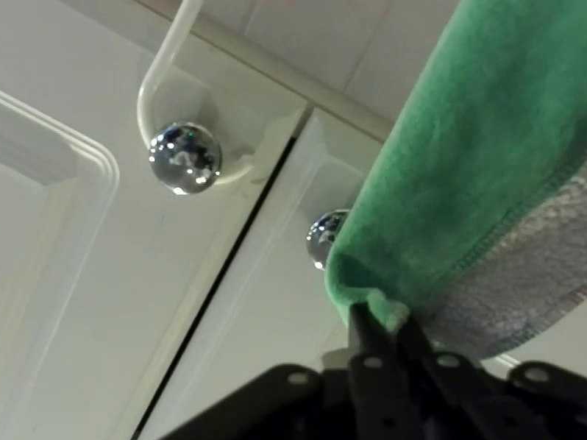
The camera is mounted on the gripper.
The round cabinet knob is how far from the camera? approx. 235 millimeters
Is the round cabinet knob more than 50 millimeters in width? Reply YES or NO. NO
